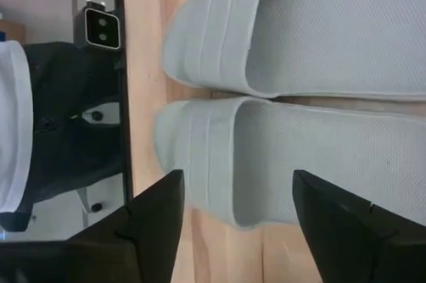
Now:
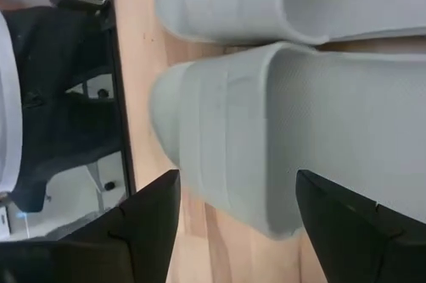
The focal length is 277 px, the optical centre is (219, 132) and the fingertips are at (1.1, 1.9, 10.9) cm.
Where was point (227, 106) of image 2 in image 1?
[209, 136]
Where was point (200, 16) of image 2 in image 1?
[193, 71]
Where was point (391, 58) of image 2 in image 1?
[321, 110]
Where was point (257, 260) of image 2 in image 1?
[230, 255]
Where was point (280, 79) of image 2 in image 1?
[245, 120]
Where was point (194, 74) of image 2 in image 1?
[188, 111]
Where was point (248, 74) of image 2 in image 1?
[224, 116]
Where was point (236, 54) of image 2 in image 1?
[217, 100]
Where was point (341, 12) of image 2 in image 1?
[286, 78]
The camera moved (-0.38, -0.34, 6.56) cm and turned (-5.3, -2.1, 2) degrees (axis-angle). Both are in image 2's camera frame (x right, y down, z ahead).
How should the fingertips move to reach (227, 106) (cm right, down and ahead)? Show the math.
Same point in image 1: (209, 136)
Lens distortion: small
With the camera's turn undone = (209, 136) rotated by (5.3, 2.1, -2) degrees = (219, 111)
Disparity in x = 219 − 227 = -8 px, too small to triangulate
Depth ≈ 14.2 cm
Right of the camera = (x − centre x) × depth ÷ focal length = (227 − 219) × 14.2 ÷ 277 = 0.4 cm
Down from the camera = (y − centre y) × depth ÷ focal length = (106 − 132) × 14.2 ÷ 277 = -1.3 cm
From the fingertips = (right, down, depth) − fingertips = (0.4, -1.3, 14.2) − (1.1, 1.9, 10.9) = (-0.7, -3.2, 3.3) cm
If I closed now, would that point be between the fingertips? no
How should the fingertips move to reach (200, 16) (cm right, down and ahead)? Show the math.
Same point in image 1: (193, 71)
Lens distortion: small
With the camera's turn undone = (193, 71) rotated by (5.3, 2.1, -2) degrees = (200, 45)
Disparity in y = 45 − 16 = 29 px
Pixels from centre = 45 − 132 = -87 px
Depth = (focal length × move down − pixels from centre × move ahead) ÷ disparity = (277 × (-0.34) − (-87) × 6.56) ÷ 29 = (-94.18 − (-570.72)) ÷ 29 = 476.54 ÷ 29 = 16.4 cm
Right of the camera = (x − centre x) × depth ÷ focal length = (200 − 219) × 16.4 ÷ 277 = -1.1 cm
Down from the camera = (y − centre y) × depth ÷ focal length = (16 − 132) × 16.4 ÷ 277 = -6.9 cm
From the fingertips = (right, down, depth) − fingertips = (-1.1, -6.9, 16.4) − (1.1, 1.9, 10.9) = (-2.2, -8.8, 5.5) cm
If I closed now, would that point be between the fingertips? no
